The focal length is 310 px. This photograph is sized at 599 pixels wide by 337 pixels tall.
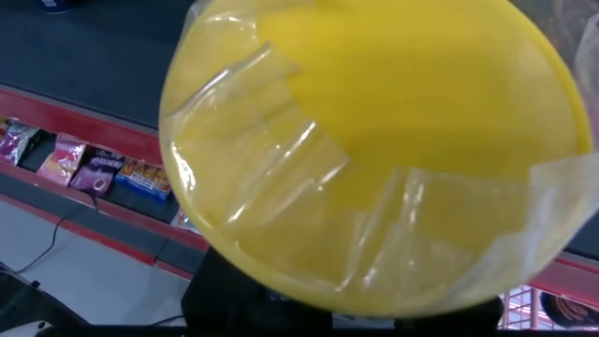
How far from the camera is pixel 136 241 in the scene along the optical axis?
1144 mm

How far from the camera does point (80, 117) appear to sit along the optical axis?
36.2cm

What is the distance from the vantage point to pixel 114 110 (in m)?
0.35

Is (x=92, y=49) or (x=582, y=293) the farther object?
(x=92, y=49)

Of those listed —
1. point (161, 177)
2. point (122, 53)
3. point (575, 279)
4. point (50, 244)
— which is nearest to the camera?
point (575, 279)

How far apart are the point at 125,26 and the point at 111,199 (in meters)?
0.48

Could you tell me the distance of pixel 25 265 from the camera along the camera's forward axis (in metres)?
1.19

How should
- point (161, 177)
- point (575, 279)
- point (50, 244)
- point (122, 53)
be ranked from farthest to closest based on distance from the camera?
1. point (50, 244)
2. point (161, 177)
3. point (122, 53)
4. point (575, 279)

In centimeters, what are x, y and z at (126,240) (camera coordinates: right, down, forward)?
(-65.5, 26.4, 115.3)

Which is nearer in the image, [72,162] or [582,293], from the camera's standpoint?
[582,293]

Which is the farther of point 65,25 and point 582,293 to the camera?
point 65,25

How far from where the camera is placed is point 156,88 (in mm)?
374

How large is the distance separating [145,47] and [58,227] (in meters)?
1.19

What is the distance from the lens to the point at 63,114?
37.1 cm

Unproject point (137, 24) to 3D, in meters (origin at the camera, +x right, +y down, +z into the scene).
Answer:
(-0.246, -0.217, 0.458)

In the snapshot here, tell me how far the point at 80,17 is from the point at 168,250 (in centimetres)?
83.8

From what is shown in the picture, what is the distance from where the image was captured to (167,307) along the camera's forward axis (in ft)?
3.53

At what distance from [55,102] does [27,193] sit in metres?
1.24

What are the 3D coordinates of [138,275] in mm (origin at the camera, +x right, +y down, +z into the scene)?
(-601, 390, 1132)

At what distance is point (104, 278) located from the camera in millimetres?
1138

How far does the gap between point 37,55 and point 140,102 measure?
206 millimetres

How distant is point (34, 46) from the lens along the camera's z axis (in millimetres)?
441

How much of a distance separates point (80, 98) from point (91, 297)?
3.437 ft
